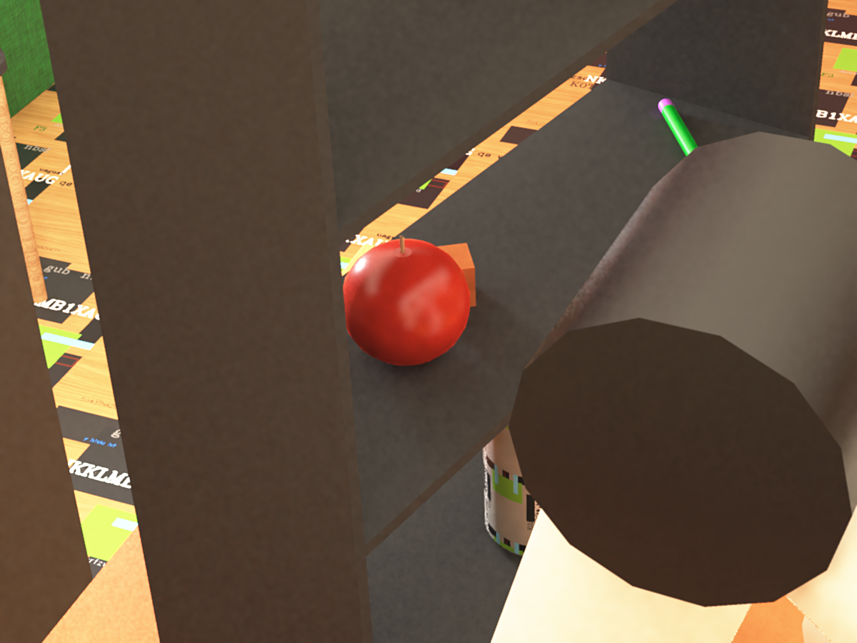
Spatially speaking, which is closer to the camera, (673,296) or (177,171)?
(673,296)

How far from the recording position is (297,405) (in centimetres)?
78.9

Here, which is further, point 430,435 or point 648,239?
point 430,435

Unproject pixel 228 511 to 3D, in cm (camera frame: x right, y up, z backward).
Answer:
(-10.2, -9.7, -87.2)

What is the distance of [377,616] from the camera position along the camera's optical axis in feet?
3.41

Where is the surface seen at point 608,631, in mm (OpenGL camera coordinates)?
(55, -94, -519)

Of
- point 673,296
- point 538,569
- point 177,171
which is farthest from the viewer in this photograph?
point 177,171

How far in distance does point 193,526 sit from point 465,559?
0.23 metres

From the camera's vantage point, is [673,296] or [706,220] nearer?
[673,296]

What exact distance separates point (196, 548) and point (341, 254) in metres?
2.16

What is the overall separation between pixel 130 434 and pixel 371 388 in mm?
132

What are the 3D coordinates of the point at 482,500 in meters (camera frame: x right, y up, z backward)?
(0.035, -0.117, -1.121)

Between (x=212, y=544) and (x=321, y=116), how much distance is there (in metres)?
0.30

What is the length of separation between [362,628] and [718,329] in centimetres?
46.5

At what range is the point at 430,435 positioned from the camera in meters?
0.89

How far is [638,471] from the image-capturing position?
458mm

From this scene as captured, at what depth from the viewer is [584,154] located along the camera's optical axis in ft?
3.69

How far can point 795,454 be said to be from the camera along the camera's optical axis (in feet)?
1.41

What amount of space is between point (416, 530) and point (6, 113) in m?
1.85

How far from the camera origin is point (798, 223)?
0.46m

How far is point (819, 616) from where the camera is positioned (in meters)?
0.46

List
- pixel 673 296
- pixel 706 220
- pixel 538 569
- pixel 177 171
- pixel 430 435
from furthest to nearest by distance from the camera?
pixel 430 435
pixel 177 171
pixel 538 569
pixel 706 220
pixel 673 296

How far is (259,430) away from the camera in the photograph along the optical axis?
818 mm
